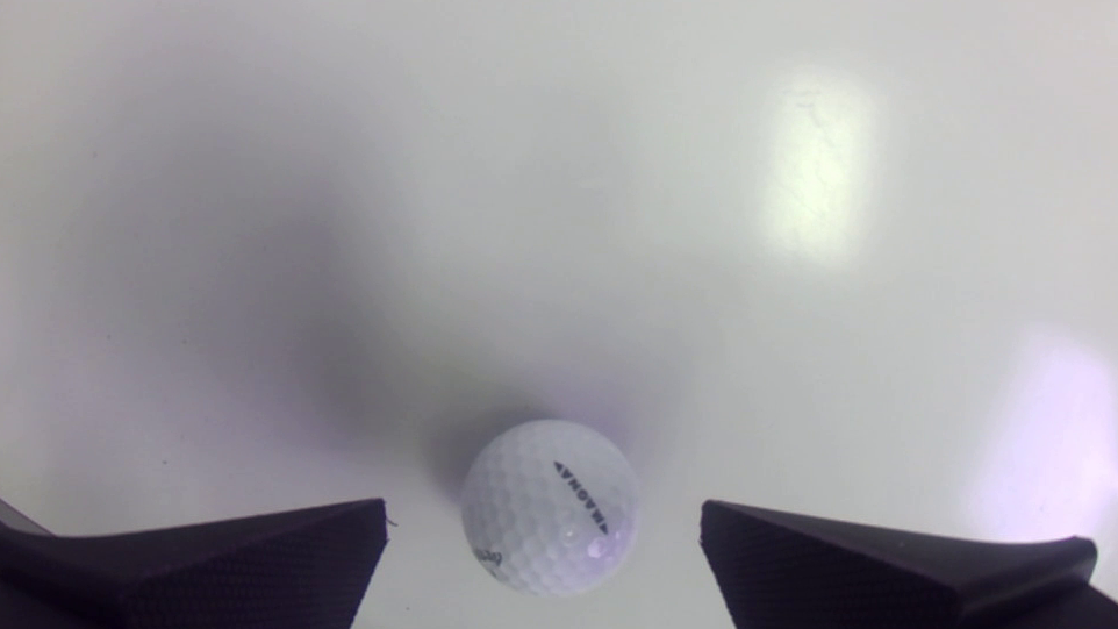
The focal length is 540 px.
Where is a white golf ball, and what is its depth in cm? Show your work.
Location: (552, 481)
Edge pixels: (461, 507), (636, 507)
Apparent size = 636 - 461 = 175 px
Real size ≈ 3.8 cm
Distance = focal length · real size / apparent size = 540 · 3.8 / 175 = 11.7 cm
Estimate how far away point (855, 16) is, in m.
0.095
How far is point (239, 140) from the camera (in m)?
0.116
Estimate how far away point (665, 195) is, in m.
0.118
